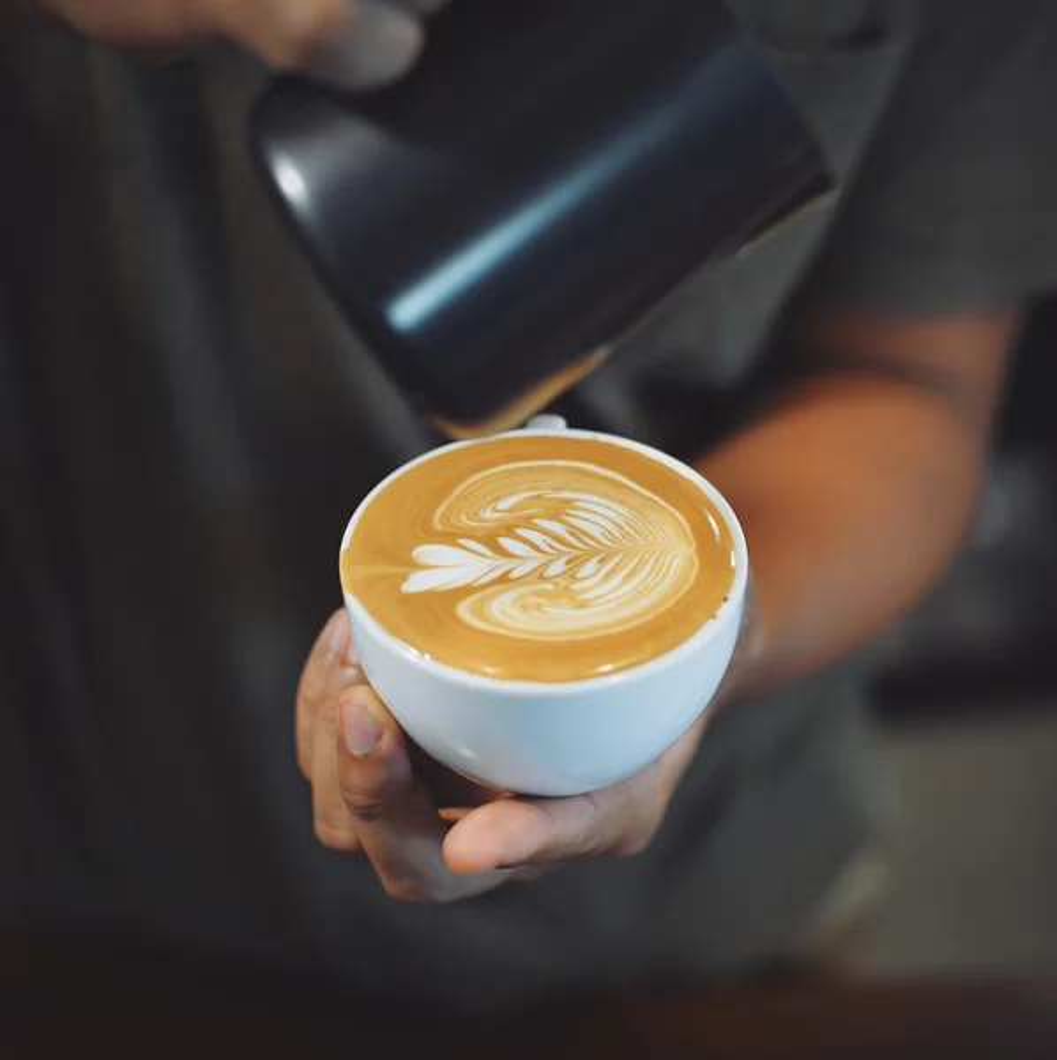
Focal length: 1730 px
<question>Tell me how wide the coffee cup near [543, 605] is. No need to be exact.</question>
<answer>4 inches</answer>
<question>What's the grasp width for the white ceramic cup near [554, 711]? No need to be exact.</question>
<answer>3 inches</answer>
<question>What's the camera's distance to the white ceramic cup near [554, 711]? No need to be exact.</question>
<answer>16 inches</answer>
